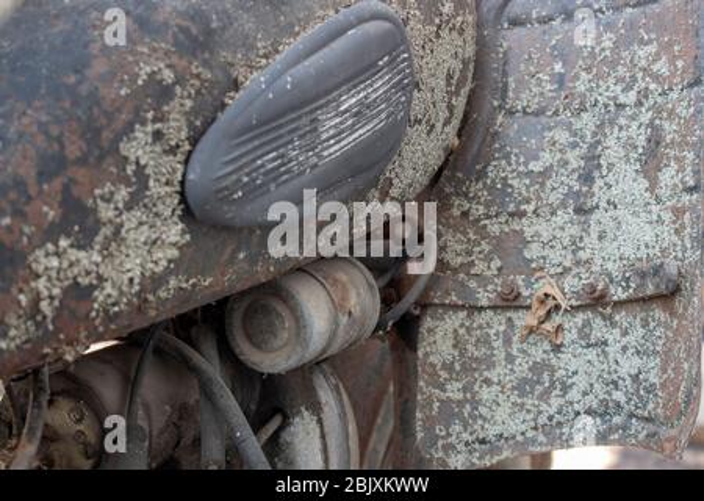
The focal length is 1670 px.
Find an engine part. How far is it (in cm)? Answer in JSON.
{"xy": [304, 315], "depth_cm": 117.4}
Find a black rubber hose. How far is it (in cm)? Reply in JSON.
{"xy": [133, 410], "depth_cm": 111.5}
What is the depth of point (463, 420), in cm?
133.2
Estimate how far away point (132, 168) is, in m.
0.988
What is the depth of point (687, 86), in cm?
129.8
